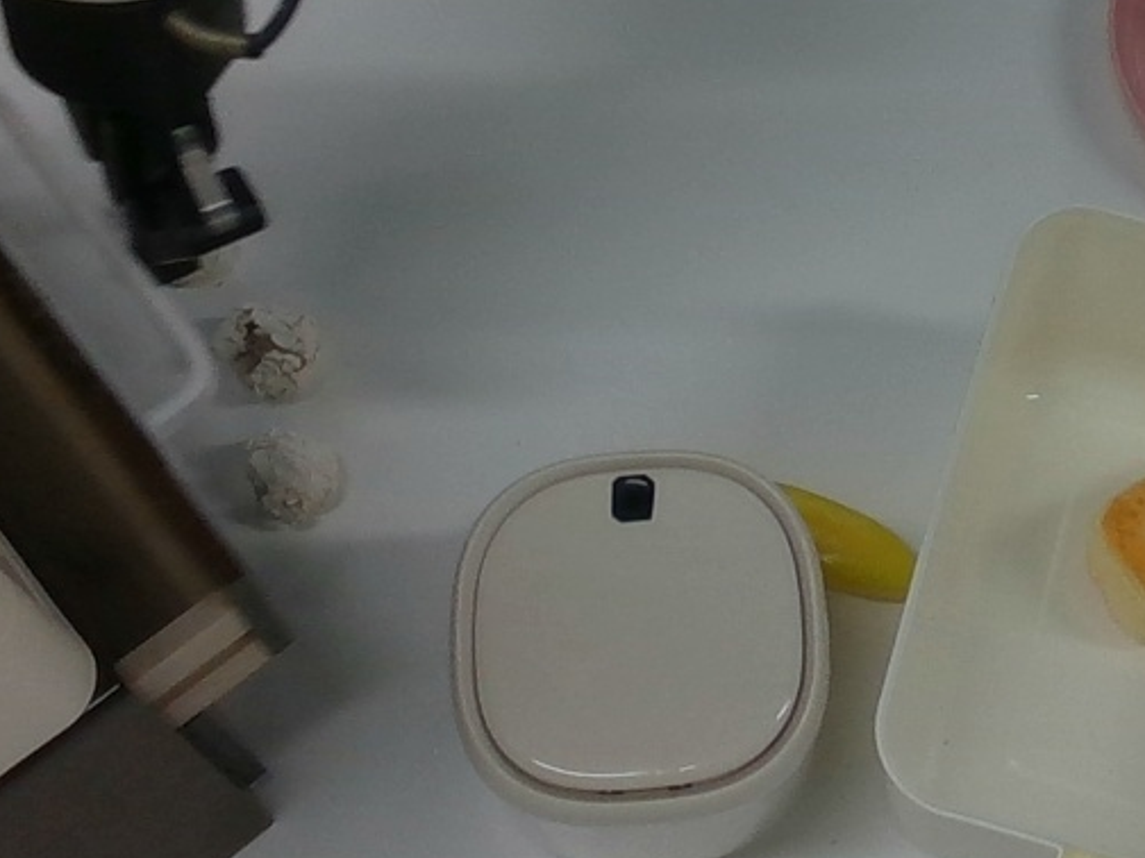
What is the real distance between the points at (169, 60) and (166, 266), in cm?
13.7
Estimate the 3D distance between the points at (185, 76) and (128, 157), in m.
0.057
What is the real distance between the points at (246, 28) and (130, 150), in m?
0.061
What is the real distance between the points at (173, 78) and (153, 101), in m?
0.011
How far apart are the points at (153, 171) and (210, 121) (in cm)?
3.3
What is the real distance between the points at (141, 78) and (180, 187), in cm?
10.0
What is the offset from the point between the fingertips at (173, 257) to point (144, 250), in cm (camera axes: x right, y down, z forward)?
-0.6, -0.2, -1.5
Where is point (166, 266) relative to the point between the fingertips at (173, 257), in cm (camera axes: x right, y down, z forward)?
0.4, 0.4, -2.0
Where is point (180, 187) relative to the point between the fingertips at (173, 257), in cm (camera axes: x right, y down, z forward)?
1.6, -2.4, -4.1
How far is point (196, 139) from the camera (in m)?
0.659
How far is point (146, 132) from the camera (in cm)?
65.5
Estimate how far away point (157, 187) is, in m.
0.700
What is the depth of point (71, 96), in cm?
63.2
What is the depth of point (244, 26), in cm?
65.0
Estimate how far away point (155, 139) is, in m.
0.652
